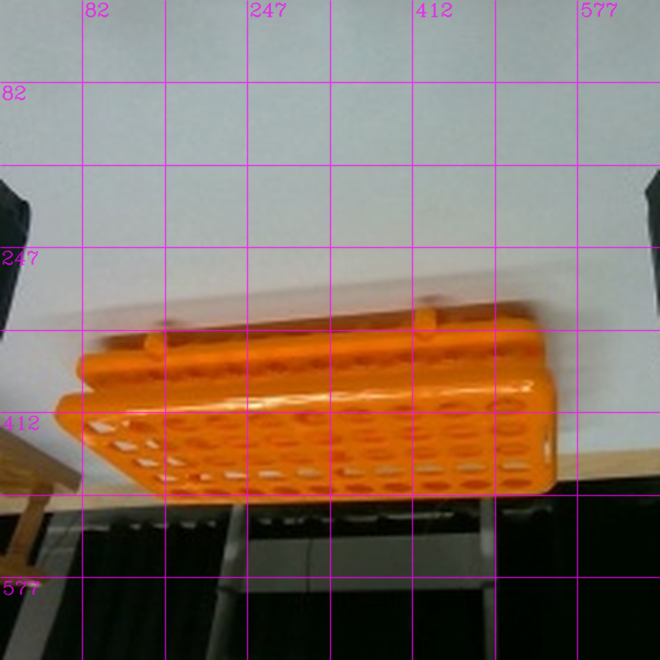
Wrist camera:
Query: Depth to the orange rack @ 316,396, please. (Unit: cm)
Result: 29.1 centimeters
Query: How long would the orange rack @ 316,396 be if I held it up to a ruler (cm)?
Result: 24.2 centimeters
